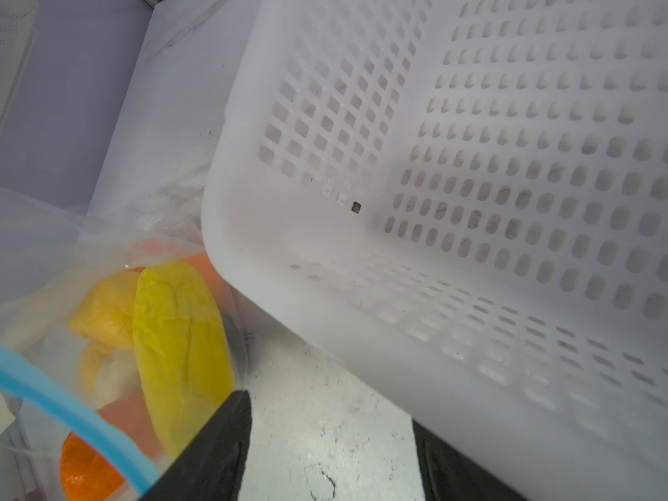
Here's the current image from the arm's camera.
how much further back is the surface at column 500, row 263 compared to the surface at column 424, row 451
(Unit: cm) 6.7 centimeters.
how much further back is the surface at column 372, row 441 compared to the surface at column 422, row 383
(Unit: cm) 10.1 centimeters.
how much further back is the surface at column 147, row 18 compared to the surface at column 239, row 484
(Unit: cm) 42.6 centimeters.
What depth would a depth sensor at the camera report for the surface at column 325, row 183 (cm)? 16.2 centimeters.
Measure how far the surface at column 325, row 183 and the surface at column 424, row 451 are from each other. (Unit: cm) 12.4 centimeters.
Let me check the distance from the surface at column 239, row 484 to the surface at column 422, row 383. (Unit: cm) 6.2 centimeters.
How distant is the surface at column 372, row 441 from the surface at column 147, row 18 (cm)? 72.4 centimeters.
